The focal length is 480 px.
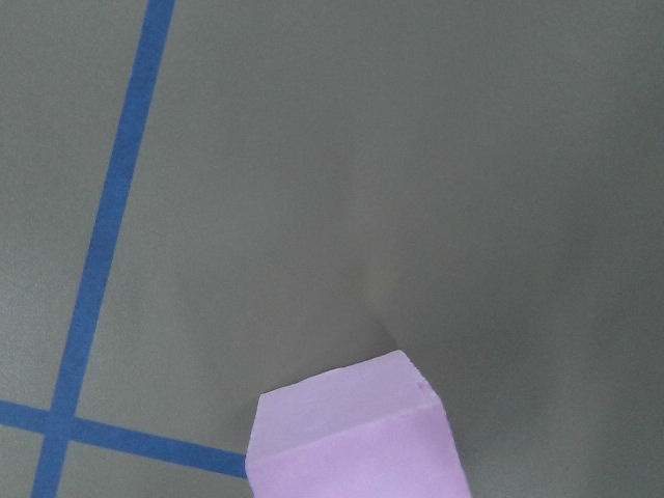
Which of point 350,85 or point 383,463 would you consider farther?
point 350,85

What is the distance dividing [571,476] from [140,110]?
0.790ft

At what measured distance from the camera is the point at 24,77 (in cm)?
18.9

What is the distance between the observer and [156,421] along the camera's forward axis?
200 millimetres

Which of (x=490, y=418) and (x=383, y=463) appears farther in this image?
(x=490, y=418)

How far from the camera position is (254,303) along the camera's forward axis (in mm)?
200

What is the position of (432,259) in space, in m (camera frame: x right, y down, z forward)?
(0.042, 0.004, 0.203)

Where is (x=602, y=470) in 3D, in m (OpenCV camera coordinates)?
(0.120, 0.098, 0.213)

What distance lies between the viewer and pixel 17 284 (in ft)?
0.638

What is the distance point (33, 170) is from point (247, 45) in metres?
0.099

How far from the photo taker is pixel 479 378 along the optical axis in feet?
0.679

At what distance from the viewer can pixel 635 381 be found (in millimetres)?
211

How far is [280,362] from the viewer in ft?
0.663

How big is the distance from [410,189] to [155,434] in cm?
14.7

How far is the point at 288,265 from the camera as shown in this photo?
7.85 inches

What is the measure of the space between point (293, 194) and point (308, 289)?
0.040 metres

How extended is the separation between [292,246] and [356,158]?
0.148 ft

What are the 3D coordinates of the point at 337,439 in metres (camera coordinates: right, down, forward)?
(0.002, 0.056, 0.144)

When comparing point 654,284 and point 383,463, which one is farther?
point 654,284

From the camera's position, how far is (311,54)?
19.5 centimetres

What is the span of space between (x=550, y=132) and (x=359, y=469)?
153 millimetres
